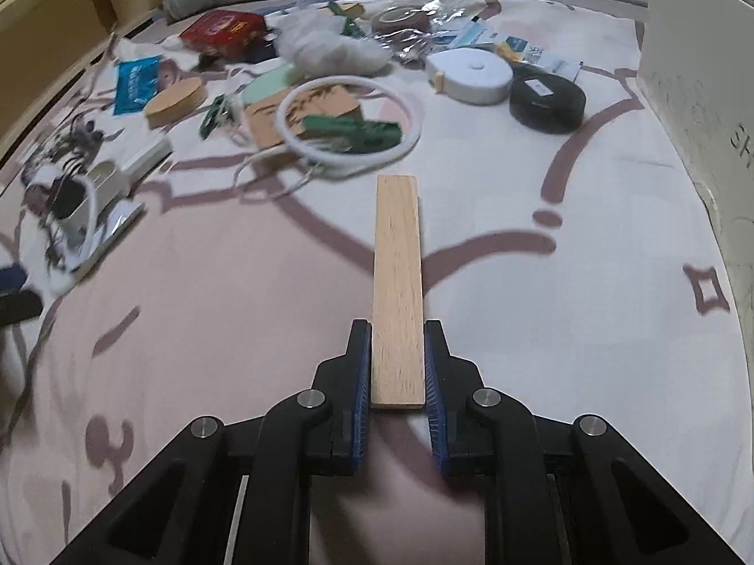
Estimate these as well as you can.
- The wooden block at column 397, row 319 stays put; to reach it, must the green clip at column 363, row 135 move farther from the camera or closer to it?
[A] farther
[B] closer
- [B]
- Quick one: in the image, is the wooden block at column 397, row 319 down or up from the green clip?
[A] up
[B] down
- [B]
